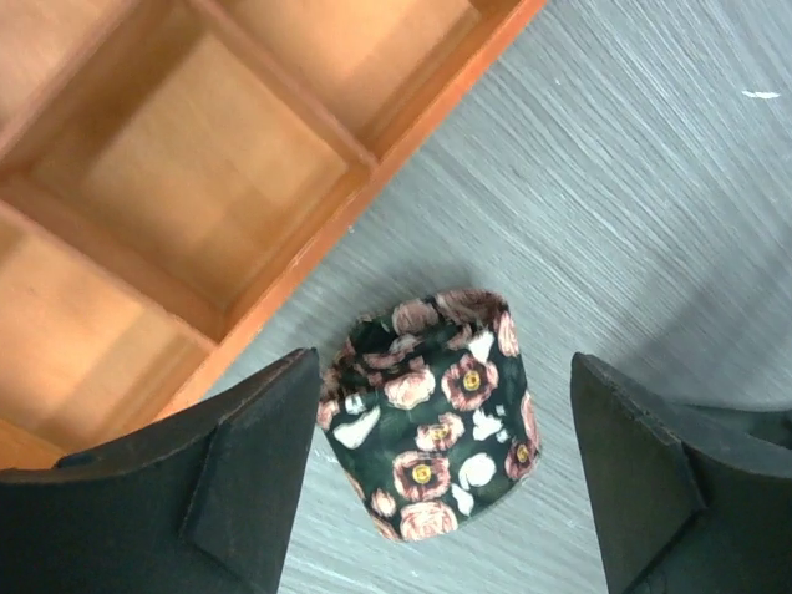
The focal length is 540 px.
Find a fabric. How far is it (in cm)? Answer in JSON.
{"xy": [424, 414], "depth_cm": 21.0}
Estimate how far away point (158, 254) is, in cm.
20.7
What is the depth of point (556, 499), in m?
0.318
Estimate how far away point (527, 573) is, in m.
0.327
